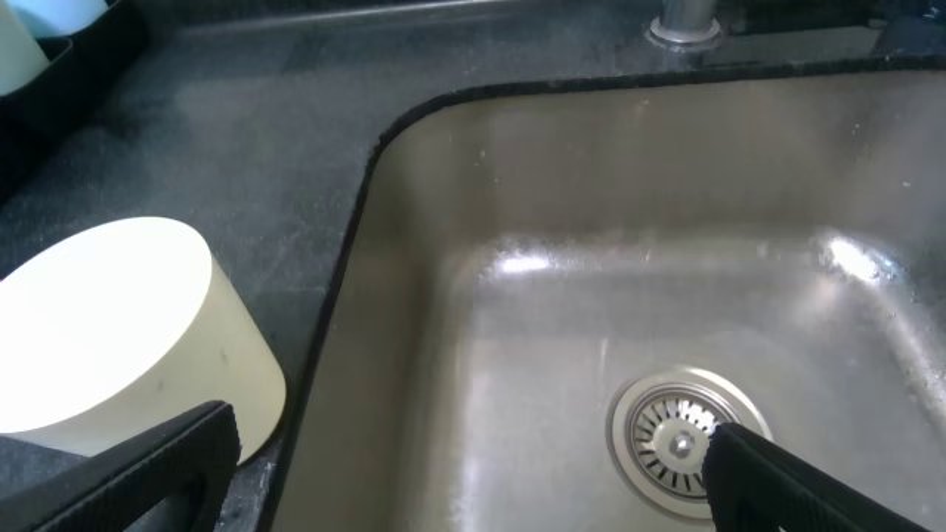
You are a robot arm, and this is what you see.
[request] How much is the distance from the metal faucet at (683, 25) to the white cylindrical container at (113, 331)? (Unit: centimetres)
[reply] 39.8cm
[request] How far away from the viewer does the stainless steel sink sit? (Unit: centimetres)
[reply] 47.4cm
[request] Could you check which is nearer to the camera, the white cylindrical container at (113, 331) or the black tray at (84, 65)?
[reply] The white cylindrical container
